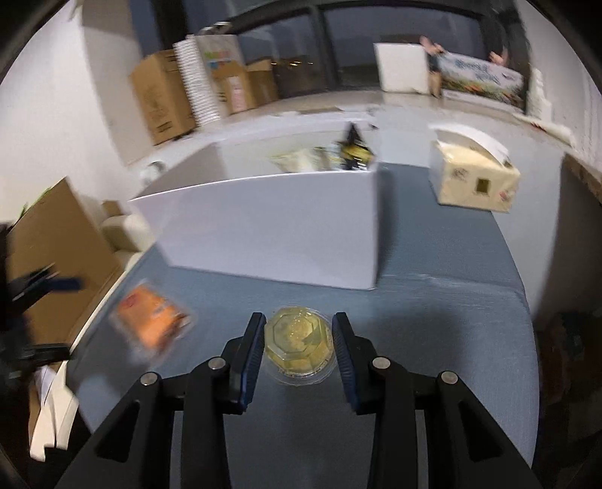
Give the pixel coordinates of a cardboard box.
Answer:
(56, 245)

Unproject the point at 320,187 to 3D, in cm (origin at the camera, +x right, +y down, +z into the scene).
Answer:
(1.6, -4.9, 15.2)

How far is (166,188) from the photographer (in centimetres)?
28.7

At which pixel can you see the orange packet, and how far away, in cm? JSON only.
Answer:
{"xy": [150, 320], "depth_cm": 22.2}

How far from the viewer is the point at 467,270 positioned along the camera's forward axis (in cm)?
19.9

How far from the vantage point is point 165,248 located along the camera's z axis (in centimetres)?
28.3

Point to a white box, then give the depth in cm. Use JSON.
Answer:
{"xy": [282, 233], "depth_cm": 19.5}

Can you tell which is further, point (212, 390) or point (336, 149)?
point (336, 149)

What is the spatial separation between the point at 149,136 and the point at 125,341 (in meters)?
0.951

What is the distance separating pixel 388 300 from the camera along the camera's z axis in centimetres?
20.1

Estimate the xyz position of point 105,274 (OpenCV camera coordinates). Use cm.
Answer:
(-77.3, 5.6, 70.0)

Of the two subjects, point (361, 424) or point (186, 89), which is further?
point (186, 89)

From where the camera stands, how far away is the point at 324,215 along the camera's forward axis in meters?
0.167

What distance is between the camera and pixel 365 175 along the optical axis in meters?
0.135

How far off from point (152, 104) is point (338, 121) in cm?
84.7

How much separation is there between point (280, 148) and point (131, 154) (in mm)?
800

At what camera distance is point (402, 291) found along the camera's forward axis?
20.3 cm

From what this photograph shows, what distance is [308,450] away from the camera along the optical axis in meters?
0.122

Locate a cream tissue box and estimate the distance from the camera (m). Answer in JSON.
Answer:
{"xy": [474, 176], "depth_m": 0.233}

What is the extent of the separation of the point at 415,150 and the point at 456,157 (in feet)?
0.498

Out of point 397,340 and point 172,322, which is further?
point 172,322
